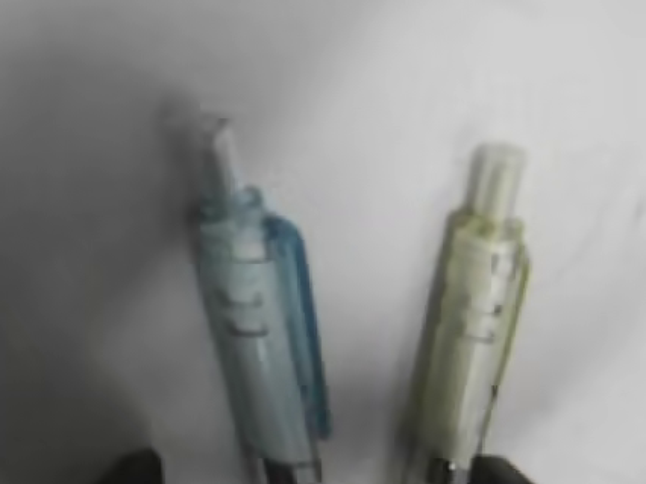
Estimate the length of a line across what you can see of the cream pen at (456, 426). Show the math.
Actual size: about 1.4 cm
Opposite edges: (406, 414), (486, 433)
Size in the image = sqrt((486 - 406)^2 + (433 - 414)^2) = 82 px
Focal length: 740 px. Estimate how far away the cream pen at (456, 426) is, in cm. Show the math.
Distance = focal length * actual size / size in the image = 740 * 1.4 / 82 = 12.6 cm
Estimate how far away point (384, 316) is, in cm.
12.0
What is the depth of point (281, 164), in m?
0.103
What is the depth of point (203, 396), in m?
0.116
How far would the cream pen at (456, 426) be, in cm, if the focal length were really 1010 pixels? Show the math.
Distance = focal length * actual size / size in the image = 1010 * 1.4 / 82 = 17.2 cm
